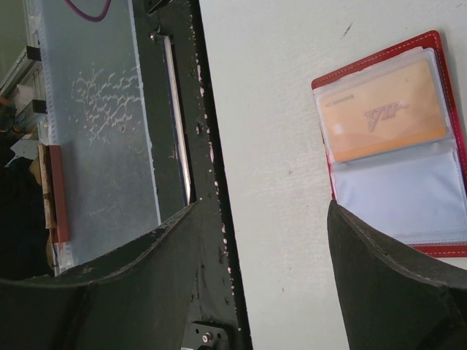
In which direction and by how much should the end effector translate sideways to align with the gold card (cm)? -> 8.9 to the right
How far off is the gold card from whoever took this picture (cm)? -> 23.5
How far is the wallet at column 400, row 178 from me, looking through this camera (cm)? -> 23.5
